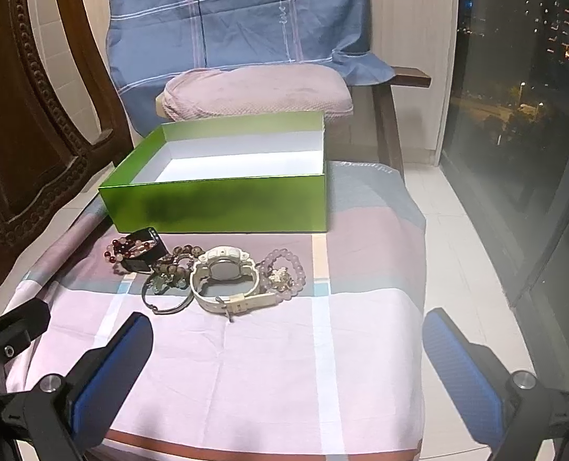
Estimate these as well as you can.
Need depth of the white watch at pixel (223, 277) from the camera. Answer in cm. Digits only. 30.8
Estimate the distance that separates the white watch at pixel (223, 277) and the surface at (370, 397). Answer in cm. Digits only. 17.4
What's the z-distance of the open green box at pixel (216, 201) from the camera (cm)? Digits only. 34.2
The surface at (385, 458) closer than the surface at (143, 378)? yep
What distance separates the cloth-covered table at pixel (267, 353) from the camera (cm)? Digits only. 24.9
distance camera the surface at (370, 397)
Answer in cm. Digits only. 21.0
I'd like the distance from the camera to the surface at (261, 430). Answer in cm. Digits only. 19.7
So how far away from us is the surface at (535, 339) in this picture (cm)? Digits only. 58.9
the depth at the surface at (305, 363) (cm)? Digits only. 23.9
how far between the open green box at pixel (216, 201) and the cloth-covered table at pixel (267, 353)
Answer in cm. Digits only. 17.2
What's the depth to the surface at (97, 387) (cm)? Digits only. 6.7
